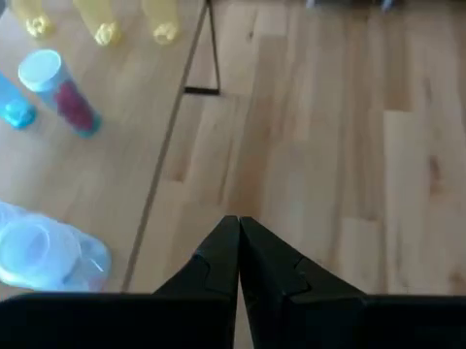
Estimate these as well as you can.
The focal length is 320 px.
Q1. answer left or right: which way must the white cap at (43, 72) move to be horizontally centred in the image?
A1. right

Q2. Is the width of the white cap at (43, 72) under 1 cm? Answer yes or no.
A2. no

